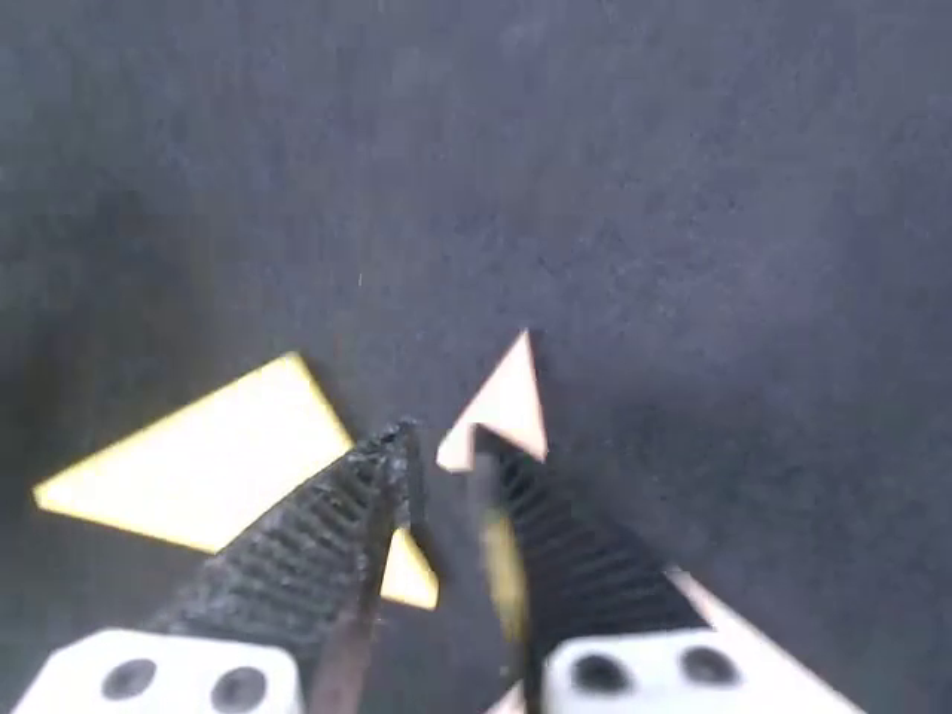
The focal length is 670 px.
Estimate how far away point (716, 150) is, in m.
0.15
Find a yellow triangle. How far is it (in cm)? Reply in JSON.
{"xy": [208, 461], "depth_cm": 16.9}
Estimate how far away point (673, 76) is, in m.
0.15
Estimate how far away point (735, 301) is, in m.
0.16
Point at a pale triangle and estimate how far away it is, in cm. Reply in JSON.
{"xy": [506, 394], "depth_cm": 16.6}
